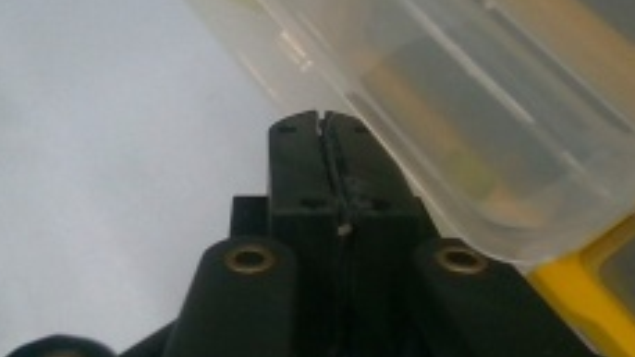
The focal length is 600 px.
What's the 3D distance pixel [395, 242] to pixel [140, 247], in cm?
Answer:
19.3
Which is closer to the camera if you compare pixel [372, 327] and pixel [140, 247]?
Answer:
pixel [372, 327]
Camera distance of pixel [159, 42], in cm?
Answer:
30.0
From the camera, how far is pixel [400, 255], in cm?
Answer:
8.4
